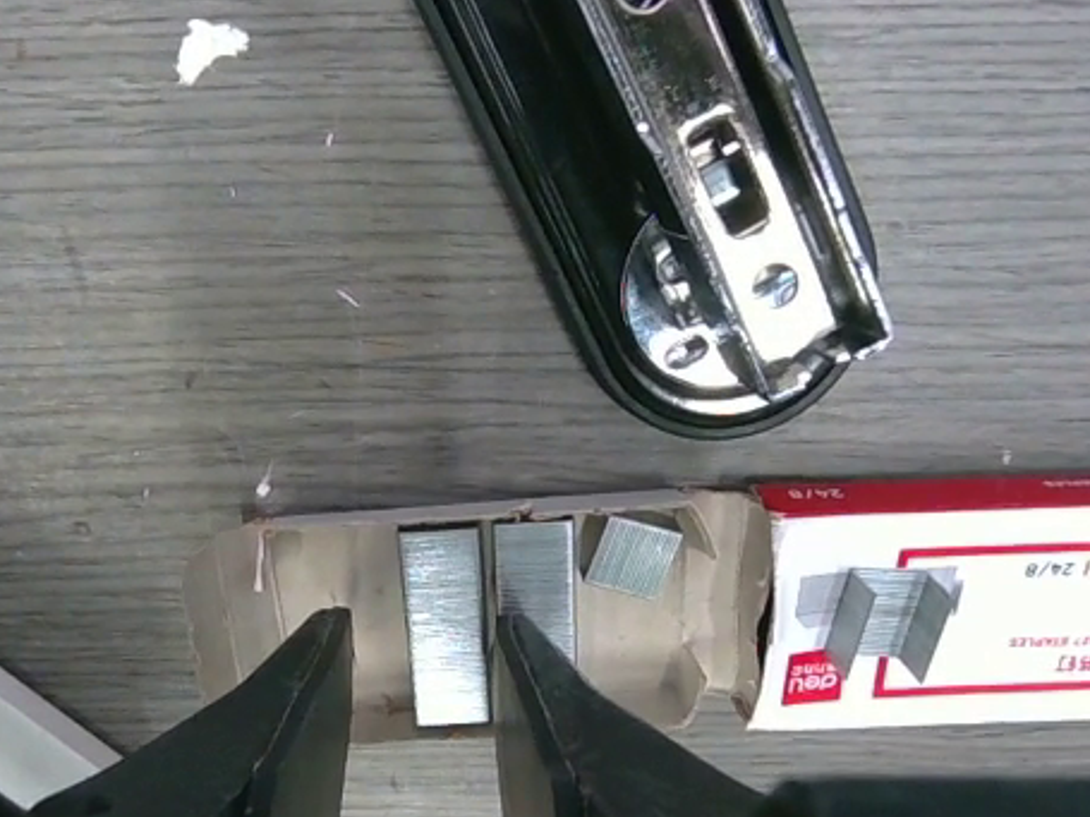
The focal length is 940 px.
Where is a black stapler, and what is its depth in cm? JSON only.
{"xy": [631, 75], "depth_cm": 10.0}
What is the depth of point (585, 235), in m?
0.125
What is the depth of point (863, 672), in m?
0.146
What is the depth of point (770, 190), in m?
0.105
